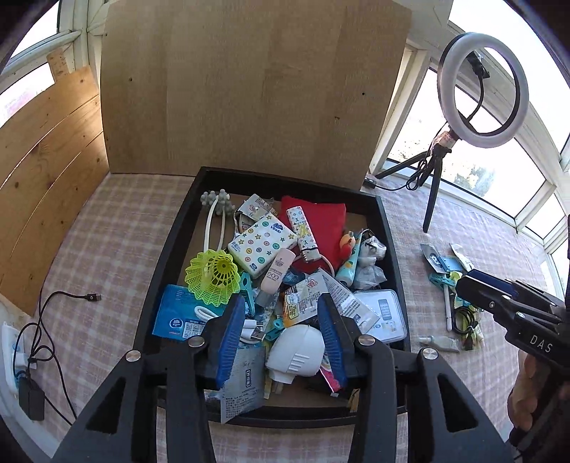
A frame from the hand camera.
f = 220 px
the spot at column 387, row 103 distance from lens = 28.0 centimetres.
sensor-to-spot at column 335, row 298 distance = 24.1 centimetres.
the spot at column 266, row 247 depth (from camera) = 26.2 centimetres.
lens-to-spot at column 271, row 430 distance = 18.2 centimetres.
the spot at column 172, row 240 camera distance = 25.4 centimetres.
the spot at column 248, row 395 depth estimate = 17.2 centimetres.
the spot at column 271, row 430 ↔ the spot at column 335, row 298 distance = 17.8 centimetres.
